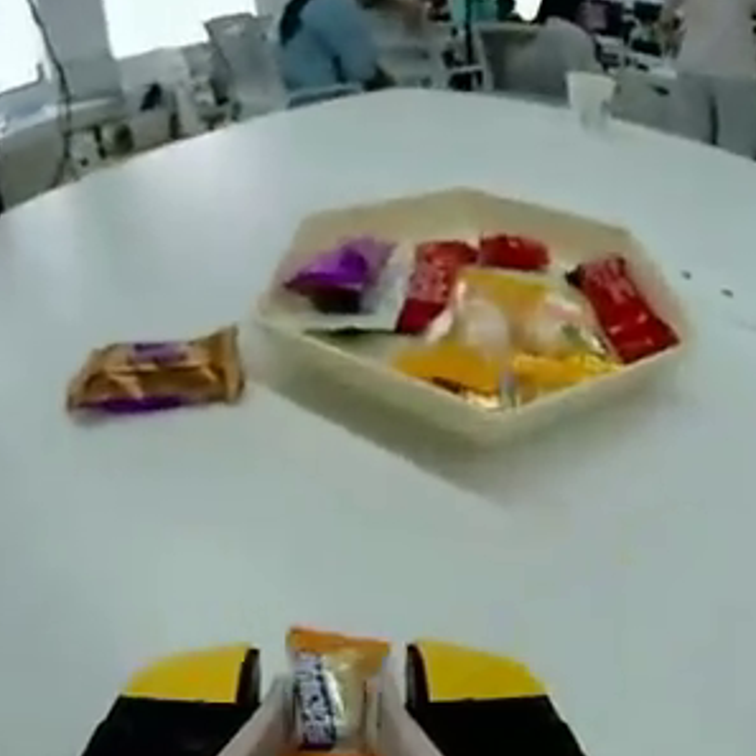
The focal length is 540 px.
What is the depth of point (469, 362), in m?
0.207
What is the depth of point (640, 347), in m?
0.210
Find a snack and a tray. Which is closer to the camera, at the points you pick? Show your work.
Snack: pixel (131, 378), depth ~ 22.5 cm
Tray: pixel (454, 212), depth ~ 32.5 cm
Comparison: 22.5 < 32.5
Closer to the camera: snack
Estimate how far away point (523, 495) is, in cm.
17.9
